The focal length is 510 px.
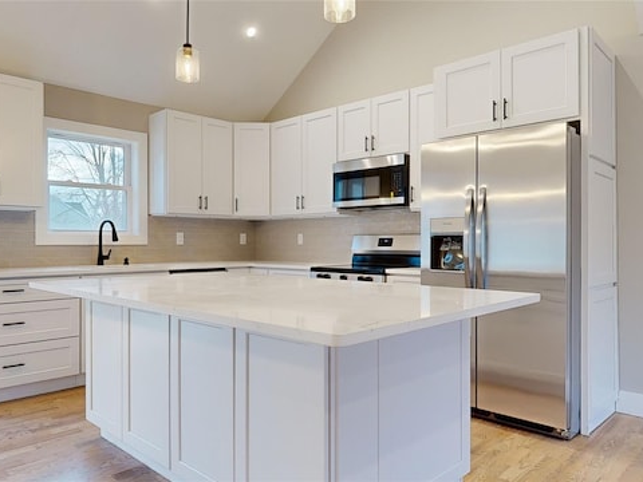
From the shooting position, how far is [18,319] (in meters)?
3.36

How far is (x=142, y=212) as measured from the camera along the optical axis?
466 cm

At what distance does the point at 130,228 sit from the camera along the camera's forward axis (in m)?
4.64

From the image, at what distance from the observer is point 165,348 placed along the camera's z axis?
7.00 ft

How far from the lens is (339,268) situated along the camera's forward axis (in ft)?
13.4

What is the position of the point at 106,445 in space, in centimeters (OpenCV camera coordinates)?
(-111, 105, 261)

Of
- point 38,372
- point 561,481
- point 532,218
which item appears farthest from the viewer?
point 38,372

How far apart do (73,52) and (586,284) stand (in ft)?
12.9

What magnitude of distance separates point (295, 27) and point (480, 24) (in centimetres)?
166

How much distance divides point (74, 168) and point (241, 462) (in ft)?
11.2

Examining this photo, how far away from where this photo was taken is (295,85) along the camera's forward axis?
5267mm

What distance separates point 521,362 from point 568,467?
0.63 metres

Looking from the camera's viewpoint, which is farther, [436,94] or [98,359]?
[436,94]

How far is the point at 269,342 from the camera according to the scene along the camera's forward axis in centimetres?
170

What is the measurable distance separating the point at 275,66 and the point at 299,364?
4.02 m

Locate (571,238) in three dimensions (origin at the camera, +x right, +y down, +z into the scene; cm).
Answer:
(135, -1, 283)

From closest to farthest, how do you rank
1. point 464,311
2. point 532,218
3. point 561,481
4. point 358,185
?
1. point 464,311
2. point 561,481
3. point 532,218
4. point 358,185

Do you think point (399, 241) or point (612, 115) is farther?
point (399, 241)

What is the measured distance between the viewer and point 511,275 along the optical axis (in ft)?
9.78

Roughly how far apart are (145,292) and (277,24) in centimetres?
333

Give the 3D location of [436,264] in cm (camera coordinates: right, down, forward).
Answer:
(74, 15, 335)

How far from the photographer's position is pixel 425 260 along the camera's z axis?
11.1ft
